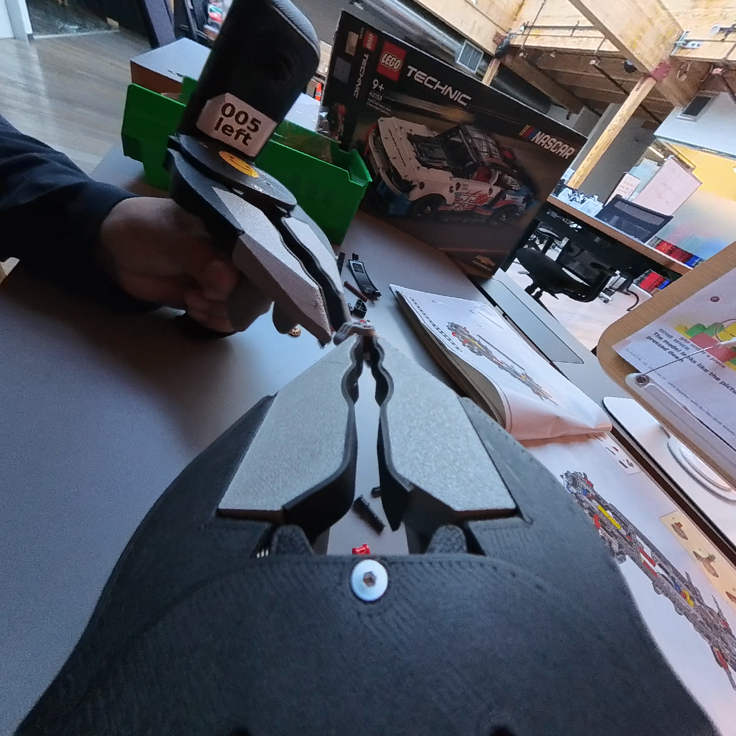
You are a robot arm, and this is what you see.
How far back from the lens is the surface at 289,230?
Answer: 18.5 cm
Give the 3D distance separating the surface at 82,140 and the surface at 189,363.
Answer: 281.5 cm
From this vantage point, how far off is the surface at 98,145?
Answer: 200.1 cm
How distant is the surface at 440,567 from the surface at 234,410?
Answer: 19.4 cm
